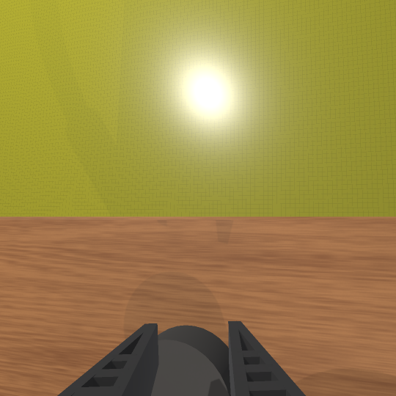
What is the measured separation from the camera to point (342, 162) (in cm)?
77.4

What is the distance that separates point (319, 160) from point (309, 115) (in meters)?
0.125

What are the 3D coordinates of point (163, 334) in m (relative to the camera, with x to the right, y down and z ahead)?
(-0.017, 0.068, 0.158)

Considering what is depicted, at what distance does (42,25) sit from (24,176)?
542 millimetres

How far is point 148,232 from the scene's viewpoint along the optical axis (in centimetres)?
18.5

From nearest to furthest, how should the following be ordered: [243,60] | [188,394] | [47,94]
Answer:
[188,394]
[243,60]
[47,94]

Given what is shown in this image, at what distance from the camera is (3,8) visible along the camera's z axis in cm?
124.3

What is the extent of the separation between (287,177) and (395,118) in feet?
0.978

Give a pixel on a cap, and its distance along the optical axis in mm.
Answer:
(191, 364), 143 mm

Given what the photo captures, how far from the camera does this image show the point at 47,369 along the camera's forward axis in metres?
0.197

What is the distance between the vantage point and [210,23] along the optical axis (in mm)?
946

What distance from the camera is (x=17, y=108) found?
1163mm

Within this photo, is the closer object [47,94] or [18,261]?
[18,261]

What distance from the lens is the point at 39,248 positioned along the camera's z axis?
210 millimetres

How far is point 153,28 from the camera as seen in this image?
1.011 m

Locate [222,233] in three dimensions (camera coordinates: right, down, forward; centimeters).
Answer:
(1.4, 1.9, 17.0)

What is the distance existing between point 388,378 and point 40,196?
1.125 metres
